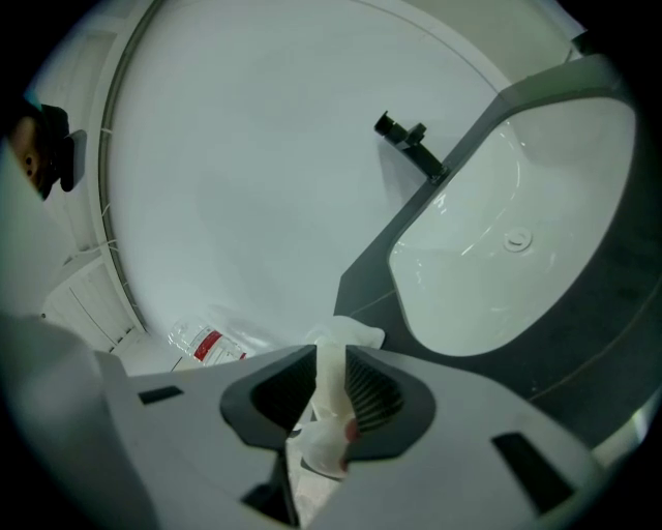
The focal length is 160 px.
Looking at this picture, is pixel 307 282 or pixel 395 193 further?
pixel 307 282

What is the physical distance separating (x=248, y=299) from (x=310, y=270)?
34.9 centimetres

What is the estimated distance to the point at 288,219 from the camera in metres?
0.449

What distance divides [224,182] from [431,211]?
23.10 inches

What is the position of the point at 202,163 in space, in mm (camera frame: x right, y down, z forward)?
(-440, -346, 385)

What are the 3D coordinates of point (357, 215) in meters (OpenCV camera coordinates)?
(0.070, -0.133, 0.413)

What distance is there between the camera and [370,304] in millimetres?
251

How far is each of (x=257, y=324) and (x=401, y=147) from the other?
0.868 meters

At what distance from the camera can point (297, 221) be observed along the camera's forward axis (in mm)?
446

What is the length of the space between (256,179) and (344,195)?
10.49 inches

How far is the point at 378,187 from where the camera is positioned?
36.9cm

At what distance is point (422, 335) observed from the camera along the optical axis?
138mm

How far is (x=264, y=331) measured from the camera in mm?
731

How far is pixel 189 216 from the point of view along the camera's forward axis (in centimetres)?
48.9

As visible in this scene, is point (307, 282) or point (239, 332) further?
point (239, 332)

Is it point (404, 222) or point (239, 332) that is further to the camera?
point (239, 332)

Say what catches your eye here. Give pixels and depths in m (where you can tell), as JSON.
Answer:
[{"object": "black faucet", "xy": [409, 140], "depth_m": 0.185}, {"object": "soap dish", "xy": [350, 334]}]

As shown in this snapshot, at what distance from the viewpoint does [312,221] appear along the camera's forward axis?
0.439 metres
